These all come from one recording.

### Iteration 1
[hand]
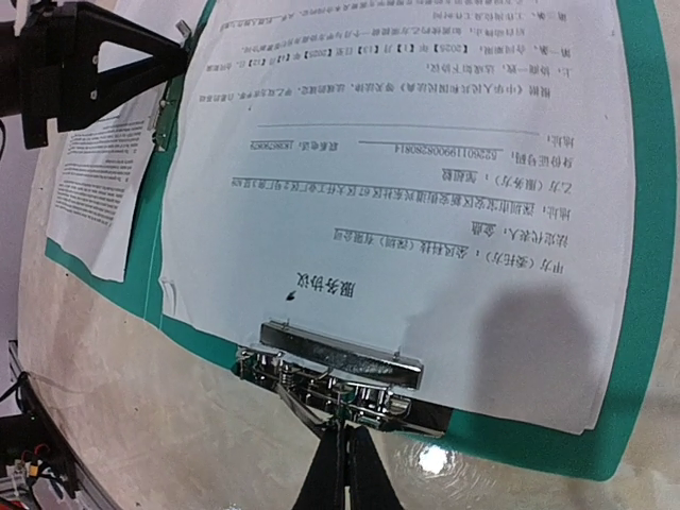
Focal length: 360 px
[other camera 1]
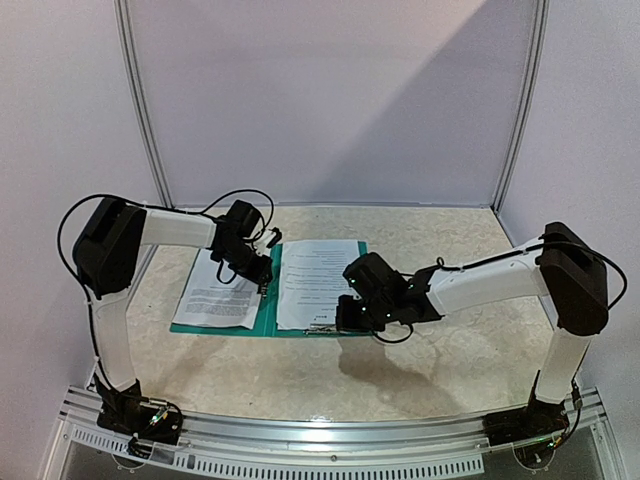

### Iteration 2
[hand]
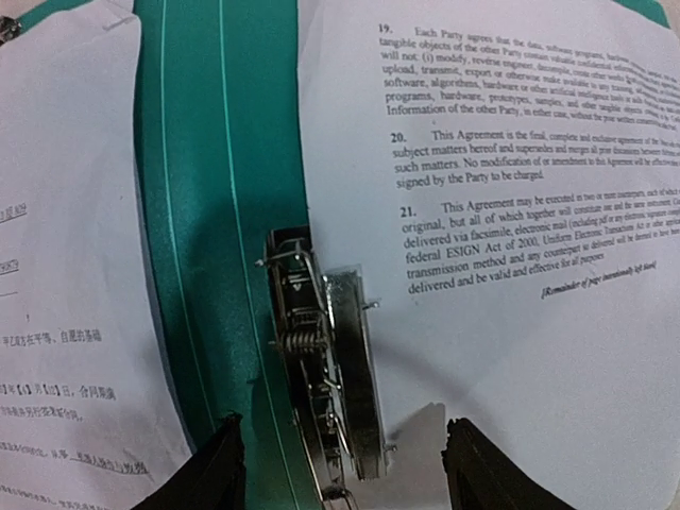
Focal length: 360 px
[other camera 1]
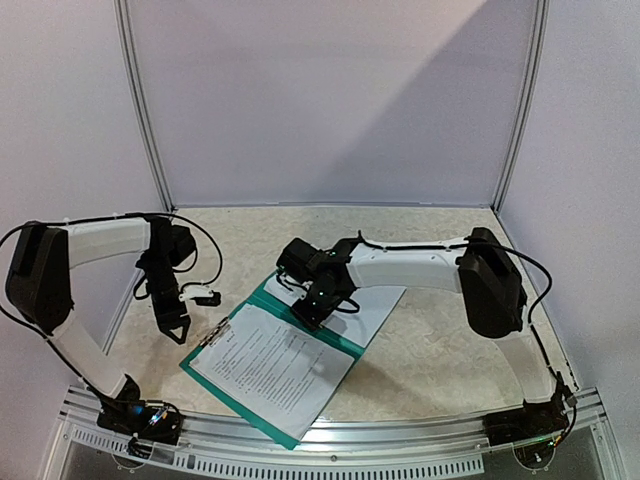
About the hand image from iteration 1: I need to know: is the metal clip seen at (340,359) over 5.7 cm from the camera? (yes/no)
yes

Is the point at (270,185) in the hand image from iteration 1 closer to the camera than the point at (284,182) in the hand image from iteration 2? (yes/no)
no

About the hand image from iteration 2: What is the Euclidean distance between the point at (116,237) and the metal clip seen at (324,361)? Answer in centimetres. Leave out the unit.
7.6

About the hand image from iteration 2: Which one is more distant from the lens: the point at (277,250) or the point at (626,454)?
point at (626,454)

